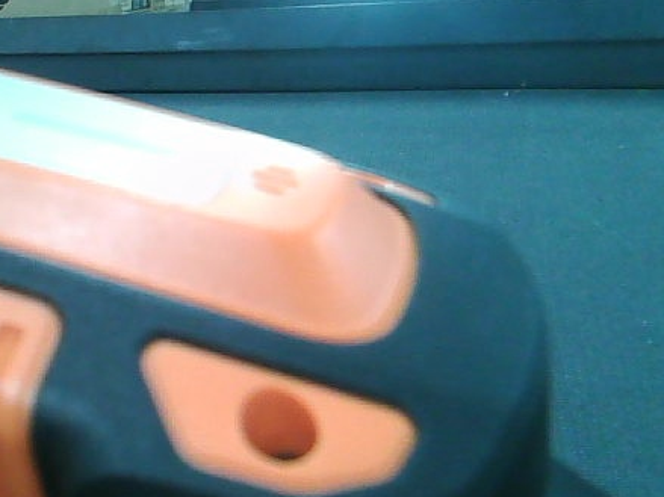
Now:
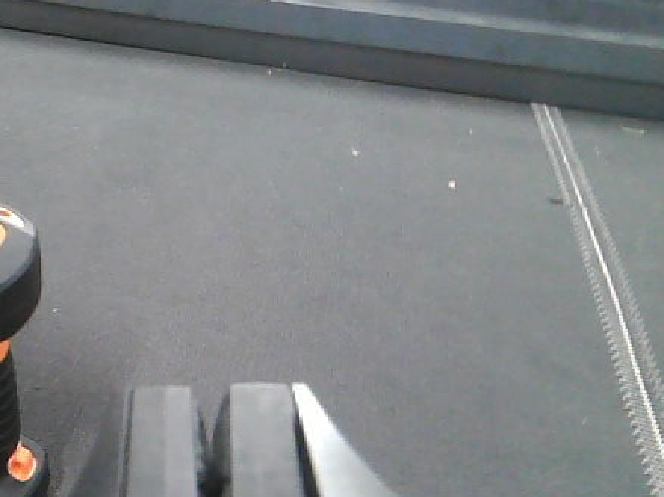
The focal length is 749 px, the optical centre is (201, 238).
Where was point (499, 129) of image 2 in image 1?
out of view
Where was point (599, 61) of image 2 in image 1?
out of view
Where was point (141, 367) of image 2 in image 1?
out of view
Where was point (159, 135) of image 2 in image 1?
hidden
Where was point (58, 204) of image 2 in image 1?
hidden
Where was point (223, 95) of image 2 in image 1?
[457, 125]
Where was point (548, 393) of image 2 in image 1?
out of view
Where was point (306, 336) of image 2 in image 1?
out of view
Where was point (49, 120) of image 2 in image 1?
hidden
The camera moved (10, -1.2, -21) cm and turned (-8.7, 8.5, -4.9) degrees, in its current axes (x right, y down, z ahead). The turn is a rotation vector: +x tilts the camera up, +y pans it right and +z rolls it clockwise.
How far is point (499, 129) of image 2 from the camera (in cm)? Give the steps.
Same point in image 1: out of view, so can't triangulate
Estimated depth ≈ 76.5 cm
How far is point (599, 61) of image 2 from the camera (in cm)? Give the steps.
Same point in image 1: out of view, so can't triangulate
Estimated depth ≈ 78.4 cm
